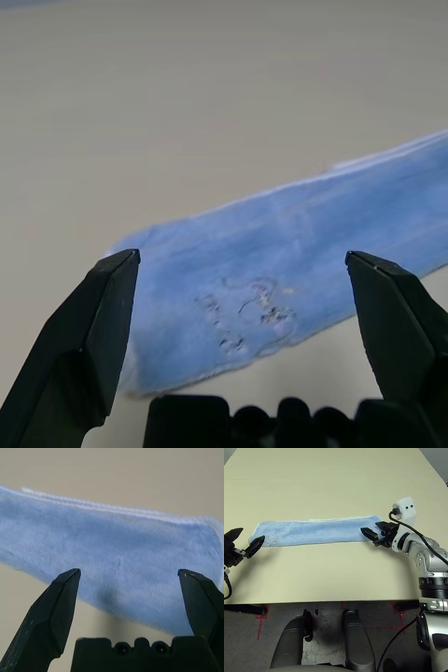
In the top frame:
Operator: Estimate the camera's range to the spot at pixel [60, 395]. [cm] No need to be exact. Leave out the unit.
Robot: 7
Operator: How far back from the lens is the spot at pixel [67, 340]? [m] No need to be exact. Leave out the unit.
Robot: 0.07
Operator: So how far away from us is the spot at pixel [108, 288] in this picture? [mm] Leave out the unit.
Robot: 88
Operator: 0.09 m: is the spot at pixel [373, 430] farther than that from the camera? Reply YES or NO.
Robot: NO
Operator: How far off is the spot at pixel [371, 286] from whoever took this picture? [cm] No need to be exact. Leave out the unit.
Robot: 10
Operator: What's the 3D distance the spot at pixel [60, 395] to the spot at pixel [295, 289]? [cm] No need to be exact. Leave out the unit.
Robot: 11
